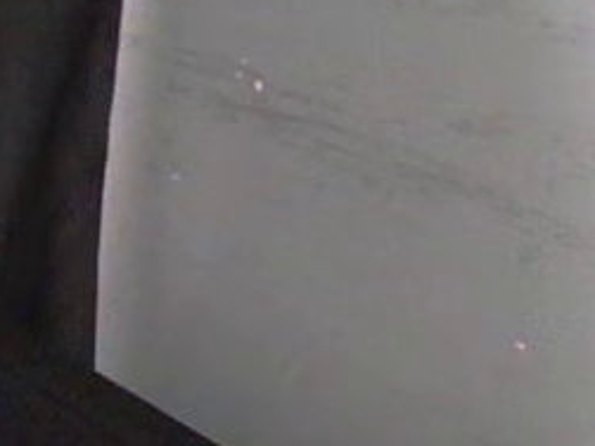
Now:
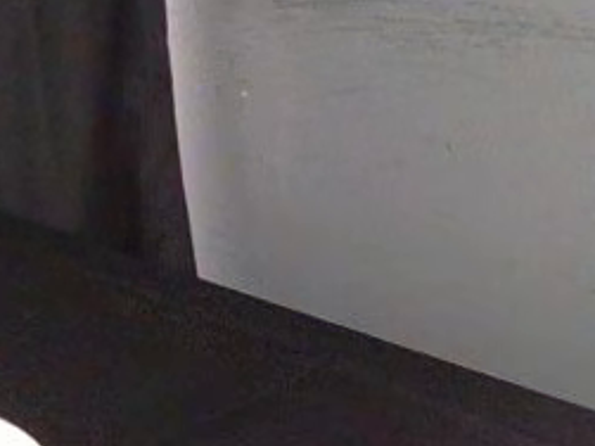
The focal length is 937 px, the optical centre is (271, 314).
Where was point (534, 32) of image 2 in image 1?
[461, 192]
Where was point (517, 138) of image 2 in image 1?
[428, 285]
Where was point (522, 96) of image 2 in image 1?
[439, 247]
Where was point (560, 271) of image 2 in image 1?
[446, 416]
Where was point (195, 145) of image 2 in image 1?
[116, 216]
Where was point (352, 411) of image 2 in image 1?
out of view
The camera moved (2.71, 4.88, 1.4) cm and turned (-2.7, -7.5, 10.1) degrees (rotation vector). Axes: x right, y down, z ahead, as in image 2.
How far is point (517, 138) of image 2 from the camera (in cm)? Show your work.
Same point in image 1: (428, 285)
Lens distortion: small
With the camera's turn undone = (428, 285) rotated by (2.7, 7.5, -10.1) degrees = (546, 200)
Parallax in y = 200 - 138 = 62 px
Pixels from centre = 200 - 314 = -114 px
Depth = (focal length · move down - pixels from centre · move ahead) / parallax = (937 · 4.88 - (-114) · 1.4) / 62 = (4572.56 - (-159.6)) / 62 = 4732.16 / 62 = 76.3 cm
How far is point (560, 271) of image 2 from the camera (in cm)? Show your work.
Same point in image 1: (446, 416)
Lens distortion: small
With the camera's turn undone = (446, 416) rotated by (2.7, 7.5, -10.1) degrees = (587, 330)
Parallax in y = 330 - 271 = 59 px
Pixels from centre = 330 - 314 = 16 px
Depth = (focal length · move down - pixels from centre · move ahead) / parallax = (937 · 4.88 - 16 · 1.4) / 59 = (4572.56 - 22.4) / 59 = 4550.16 / 59 = 77.1 cm
